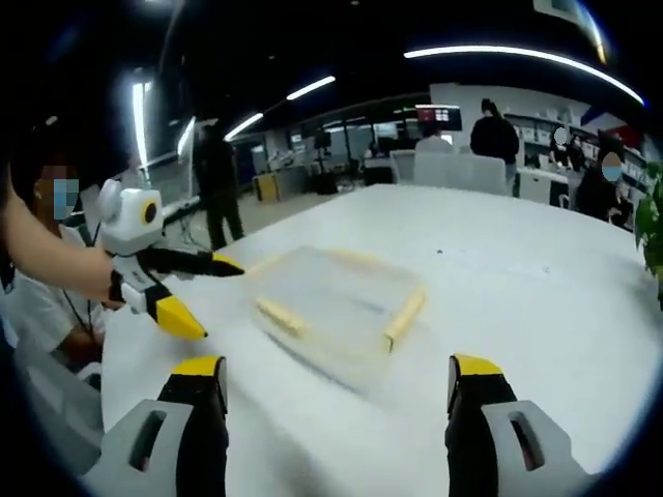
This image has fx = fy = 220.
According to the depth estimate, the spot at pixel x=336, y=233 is 0.531 m from the camera.
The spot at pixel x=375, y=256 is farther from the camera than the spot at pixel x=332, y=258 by 0.148 m.
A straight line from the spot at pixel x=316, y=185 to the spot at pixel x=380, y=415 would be 5.081 m long.
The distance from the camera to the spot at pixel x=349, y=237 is 0.491 m.
